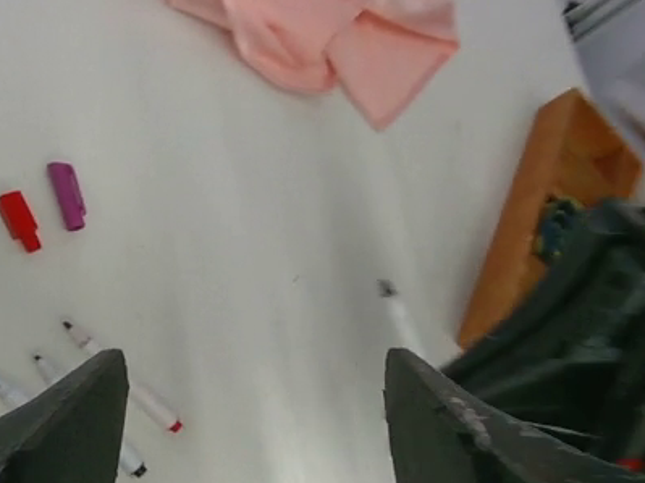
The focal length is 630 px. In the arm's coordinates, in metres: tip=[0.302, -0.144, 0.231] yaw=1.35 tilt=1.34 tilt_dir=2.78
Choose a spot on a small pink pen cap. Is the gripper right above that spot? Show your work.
Small pink pen cap: at (62, 172)
Spot straight below the gripper: (39, 471)
Error right in the image ≈ -0.013 m (measured in the arm's xy plane; from this camera angle, the point appears right of the landing spot)
Error up in the image ≈ 0.165 m
Image right, in the arm's axes = (cos(yaw), sin(yaw)) = (cos(1.35), sin(1.35)) = (0.219, 0.976)
Image up, in the arm's axes = (-sin(yaw), cos(yaw)) = (-0.976, 0.219)
Move = error right · image right + error up · image up = -0.013 · (0.219, 0.976) + 0.165 · (-0.976, 0.219) = (-0.164, 0.023) m
New position = tip + move = (0.302, -0.144) + (-0.164, 0.023) = (0.138, -0.121) m
Distance to move = √((-0.164)² + 0.023²) = 0.166 m
Lined up (within 0.02 m)? 0.166 ≥ 0.02, so no
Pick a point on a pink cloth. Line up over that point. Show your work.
Pink cloth: at (324, 10)
Spot straight below the gripper: (39, 471)
Error right in the image ≈ 0.163 m
Error up in the image ≈ 0.360 m
Image right, in the arm's axes = (cos(yaw), sin(yaw)) = (cos(1.35), sin(1.35)) = (0.219, 0.976)
Image up, in the arm's axes = (-sin(yaw), cos(yaw)) = (-0.976, 0.219)
Move = error right · image right + error up · image up = 0.163 · (0.219, 0.976) + 0.360 · (-0.976, 0.219) = (-0.316, 0.238) m
New position = tip + move = (0.302, -0.144) + (-0.316, 0.238) = (-0.014, 0.094) m
Distance to move = √((-0.316)² + 0.238²) = 0.396 m
Lined up to begin with (within 0.02 m)? 0.396 ≥ 0.02, so no
